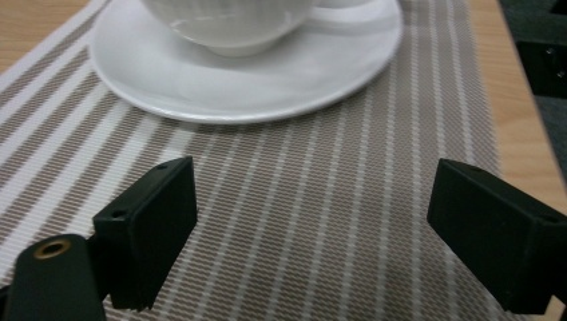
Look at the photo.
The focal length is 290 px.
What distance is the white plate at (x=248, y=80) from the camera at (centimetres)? 17.3 cm
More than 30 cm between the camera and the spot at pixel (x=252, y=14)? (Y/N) N
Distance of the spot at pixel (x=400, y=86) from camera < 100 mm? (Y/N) N
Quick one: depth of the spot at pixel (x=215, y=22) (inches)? 5.5 in
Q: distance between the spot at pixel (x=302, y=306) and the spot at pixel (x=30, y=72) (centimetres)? 22.8 cm
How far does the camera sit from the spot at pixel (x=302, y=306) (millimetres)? 107 mm
